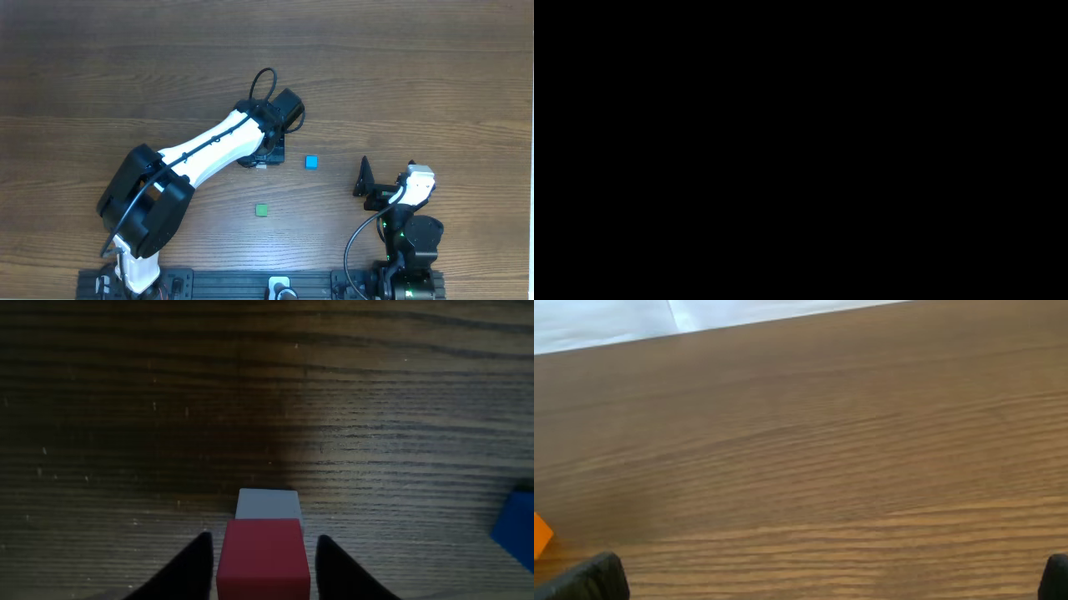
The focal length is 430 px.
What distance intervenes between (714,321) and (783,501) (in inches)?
15.08

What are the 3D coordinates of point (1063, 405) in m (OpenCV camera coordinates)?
(0.239, -0.041, 0.372)

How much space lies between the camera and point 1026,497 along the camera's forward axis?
303mm

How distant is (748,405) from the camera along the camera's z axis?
464mm

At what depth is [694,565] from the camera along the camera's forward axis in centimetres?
31.4

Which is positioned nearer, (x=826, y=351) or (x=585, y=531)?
(x=585, y=531)

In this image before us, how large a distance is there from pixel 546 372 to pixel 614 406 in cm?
18.6

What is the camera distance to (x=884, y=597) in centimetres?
26.5

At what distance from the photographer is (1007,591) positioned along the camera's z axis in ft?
0.827

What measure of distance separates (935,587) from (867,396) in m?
0.225

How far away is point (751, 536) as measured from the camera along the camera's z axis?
324mm

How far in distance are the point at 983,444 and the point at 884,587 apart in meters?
0.160

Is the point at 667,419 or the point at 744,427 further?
the point at 667,419

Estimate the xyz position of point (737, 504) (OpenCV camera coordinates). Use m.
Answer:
(-0.051, 0.044, 0.352)

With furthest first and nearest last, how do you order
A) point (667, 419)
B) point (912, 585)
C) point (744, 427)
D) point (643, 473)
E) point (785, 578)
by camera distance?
point (667, 419), point (744, 427), point (643, 473), point (785, 578), point (912, 585)

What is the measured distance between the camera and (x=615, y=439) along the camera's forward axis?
0.457 metres

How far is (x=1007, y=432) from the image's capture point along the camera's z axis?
0.357 meters

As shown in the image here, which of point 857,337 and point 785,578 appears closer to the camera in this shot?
point 785,578

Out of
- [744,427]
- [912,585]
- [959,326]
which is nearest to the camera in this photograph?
[912,585]

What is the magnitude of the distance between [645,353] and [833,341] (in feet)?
0.877

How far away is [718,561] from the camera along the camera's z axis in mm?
311

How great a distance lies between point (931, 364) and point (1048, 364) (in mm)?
120

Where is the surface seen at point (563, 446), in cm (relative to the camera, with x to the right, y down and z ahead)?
(-24.8, -0.4, 46.6)
